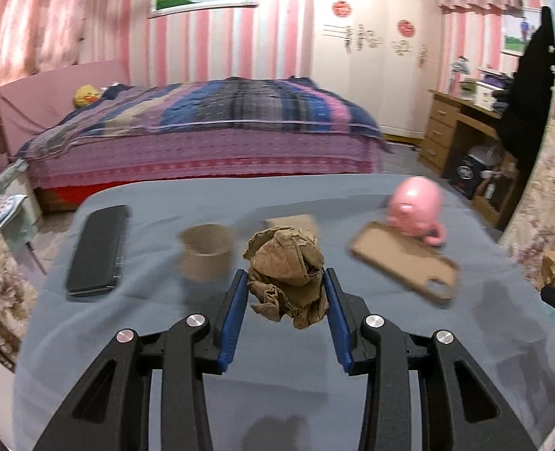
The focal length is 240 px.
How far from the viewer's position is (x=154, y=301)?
21.5 centimetres

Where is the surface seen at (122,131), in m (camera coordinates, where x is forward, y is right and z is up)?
(0.865, -0.708, 0.419)

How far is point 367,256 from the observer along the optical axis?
0.27 m

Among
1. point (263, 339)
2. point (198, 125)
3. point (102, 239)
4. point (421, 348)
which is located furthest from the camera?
point (198, 125)

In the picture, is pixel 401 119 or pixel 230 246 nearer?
pixel 230 246

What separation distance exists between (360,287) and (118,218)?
1.081ft

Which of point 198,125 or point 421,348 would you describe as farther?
point 198,125

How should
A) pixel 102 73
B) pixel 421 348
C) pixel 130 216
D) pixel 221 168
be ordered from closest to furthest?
pixel 421 348, pixel 130 216, pixel 221 168, pixel 102 73

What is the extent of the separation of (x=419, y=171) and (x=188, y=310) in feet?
7.09

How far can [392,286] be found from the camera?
0.798ft

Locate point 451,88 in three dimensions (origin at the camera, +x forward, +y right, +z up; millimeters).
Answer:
(1683, 1791, 1403)

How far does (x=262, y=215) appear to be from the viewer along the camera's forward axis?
1.011 feet

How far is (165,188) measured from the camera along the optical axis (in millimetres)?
371

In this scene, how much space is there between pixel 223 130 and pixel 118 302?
876mm

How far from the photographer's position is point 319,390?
15.8cm

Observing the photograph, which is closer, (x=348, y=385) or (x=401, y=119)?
(x=348, y=385)

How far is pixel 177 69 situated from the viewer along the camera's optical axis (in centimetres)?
224.6

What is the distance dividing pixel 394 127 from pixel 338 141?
6.082 feet

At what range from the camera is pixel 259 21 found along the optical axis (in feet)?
6.59

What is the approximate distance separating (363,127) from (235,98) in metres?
0.60

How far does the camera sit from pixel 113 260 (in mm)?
235

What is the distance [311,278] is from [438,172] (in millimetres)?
2236

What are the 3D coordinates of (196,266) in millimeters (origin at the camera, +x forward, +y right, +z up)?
(219, -77, -40)
